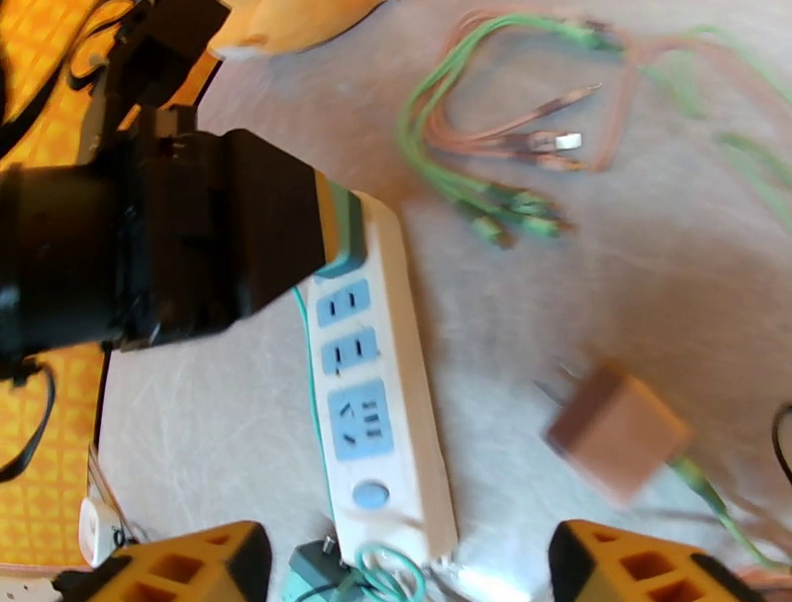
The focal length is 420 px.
Prompt: so is the brown plug adapter at column 613, row 431 more than 180 millimeters from the fingertips in a straight line or what?
Response: no

Prompt: Say right or left: where is the socket at column 380, row 395 relative to the gripper jaws in the photo?
Response: left

Prompt: Would the fingertips end up beyond the socket at column 380, row 395 if the gripper moved forward exactly 60 millimeters?
Response: no

